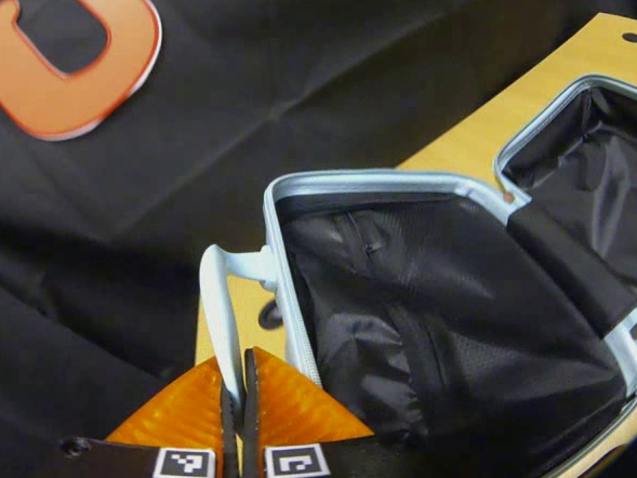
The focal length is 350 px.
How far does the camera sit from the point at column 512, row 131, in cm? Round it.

43 centimetres

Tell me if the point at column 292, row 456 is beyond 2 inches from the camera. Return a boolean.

true

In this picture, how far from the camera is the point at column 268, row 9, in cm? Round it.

32 centimetres

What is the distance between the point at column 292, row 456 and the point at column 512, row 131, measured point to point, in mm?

520 millimetres

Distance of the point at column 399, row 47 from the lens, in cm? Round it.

38 centimetres

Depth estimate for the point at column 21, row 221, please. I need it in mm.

365 millimetres

